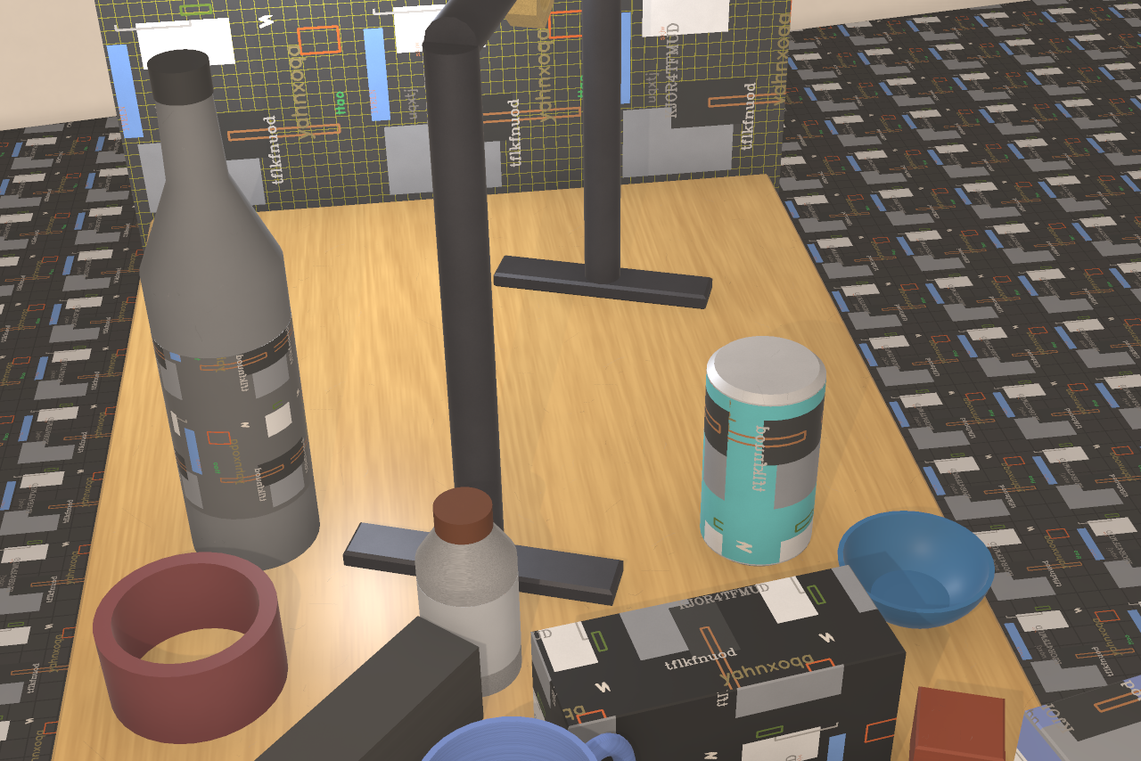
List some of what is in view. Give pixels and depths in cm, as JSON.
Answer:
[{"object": "can", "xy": [761, 449], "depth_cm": 85.6}]

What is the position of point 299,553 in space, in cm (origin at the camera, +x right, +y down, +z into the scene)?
(-15.9, 10.2, 92.3)

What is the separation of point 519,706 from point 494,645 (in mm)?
38

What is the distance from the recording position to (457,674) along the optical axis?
2.548 ft

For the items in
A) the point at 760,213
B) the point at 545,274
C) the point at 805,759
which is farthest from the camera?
the point at 760,213

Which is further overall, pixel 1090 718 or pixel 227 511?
pixel 227 511

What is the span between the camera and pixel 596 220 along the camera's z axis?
112.0 centimetres

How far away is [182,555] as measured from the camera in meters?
0.85

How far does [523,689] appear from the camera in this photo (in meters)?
0.83

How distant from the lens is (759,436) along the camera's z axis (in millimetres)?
851

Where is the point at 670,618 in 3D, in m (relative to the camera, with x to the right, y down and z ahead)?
(0.048, 0.113, 0.744)

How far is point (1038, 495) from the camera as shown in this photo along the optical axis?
2416 mm

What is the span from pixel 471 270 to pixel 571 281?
377mm

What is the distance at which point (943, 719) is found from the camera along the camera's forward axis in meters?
0.75

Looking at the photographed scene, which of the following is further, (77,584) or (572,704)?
(77,584)

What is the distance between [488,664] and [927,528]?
26.8cm

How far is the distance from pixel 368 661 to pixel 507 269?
45.3cm

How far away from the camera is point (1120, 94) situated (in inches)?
142.36
